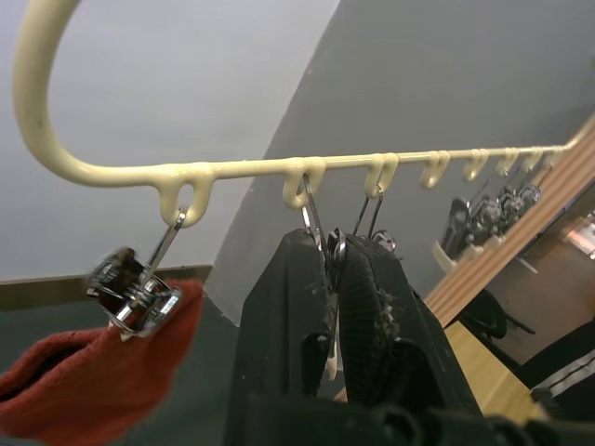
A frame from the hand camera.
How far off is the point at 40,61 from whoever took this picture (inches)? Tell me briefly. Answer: 3.0 inches.
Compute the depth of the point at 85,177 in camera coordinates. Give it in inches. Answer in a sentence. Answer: The depth is 3.8 inches.
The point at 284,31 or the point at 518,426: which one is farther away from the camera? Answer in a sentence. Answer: The point at 284,31 lies farther out.
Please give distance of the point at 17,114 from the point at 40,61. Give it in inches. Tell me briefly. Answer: Straight line: 0.5 inches.
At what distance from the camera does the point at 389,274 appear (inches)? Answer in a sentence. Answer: It's 3.0 inches away.
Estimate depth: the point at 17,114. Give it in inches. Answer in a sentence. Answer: I'd estimate 3.2 inches.
